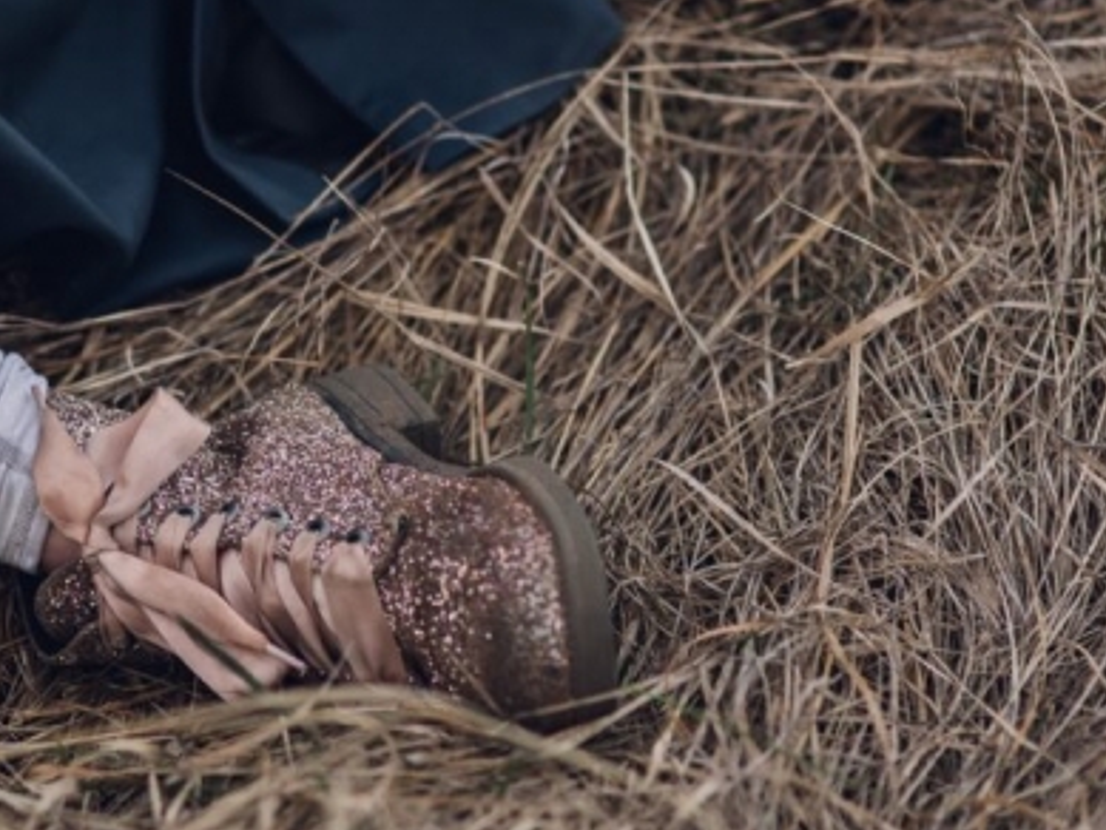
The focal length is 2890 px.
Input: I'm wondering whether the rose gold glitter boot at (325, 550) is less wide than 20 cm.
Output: yes
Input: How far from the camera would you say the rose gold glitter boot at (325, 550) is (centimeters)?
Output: 105.1 cm
